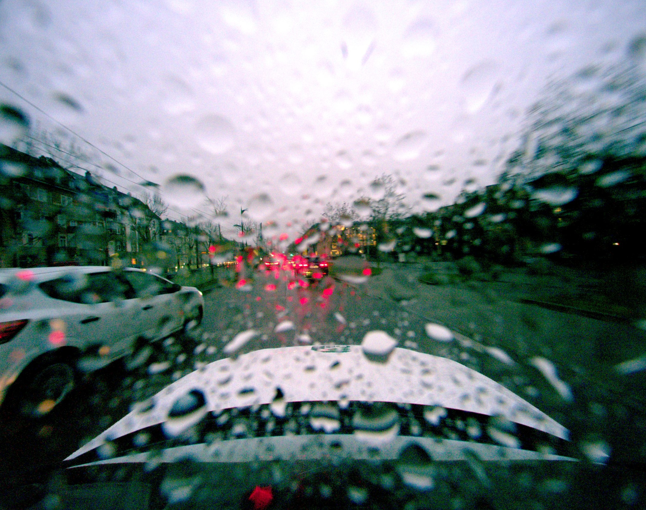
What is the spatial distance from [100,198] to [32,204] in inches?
558

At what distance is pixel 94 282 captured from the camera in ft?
10.3

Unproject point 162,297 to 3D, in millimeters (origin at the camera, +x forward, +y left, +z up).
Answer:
(4225, 2884, -761)

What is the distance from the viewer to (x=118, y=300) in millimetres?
3361

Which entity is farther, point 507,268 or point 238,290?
point 507,268

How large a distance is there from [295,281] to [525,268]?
43.6 ft

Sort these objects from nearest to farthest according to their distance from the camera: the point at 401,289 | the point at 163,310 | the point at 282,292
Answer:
1. the point at 163,310
2. the point at 401,289
3. the point at 282,292

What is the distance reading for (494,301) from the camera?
269 inches

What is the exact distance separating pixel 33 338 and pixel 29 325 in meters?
0.13

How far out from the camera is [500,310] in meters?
5.95

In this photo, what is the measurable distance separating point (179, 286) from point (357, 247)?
60064 millimetres

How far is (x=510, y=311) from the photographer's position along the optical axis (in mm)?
5838

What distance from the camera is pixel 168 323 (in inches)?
164

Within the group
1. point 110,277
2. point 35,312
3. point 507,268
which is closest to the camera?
point 35,312

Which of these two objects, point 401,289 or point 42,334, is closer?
point 42,334

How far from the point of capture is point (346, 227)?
33.0 meters

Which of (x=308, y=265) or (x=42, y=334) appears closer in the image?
(x=42, y=334)

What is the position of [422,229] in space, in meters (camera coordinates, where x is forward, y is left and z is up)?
(33.87, -13.33, 3.28)

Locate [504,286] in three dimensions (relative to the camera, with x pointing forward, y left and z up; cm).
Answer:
(914, -667, -121)

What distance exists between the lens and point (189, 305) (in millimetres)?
4516

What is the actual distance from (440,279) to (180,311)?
417 inches

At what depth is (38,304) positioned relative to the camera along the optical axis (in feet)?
8.04

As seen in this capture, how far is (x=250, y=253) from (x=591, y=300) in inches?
1206
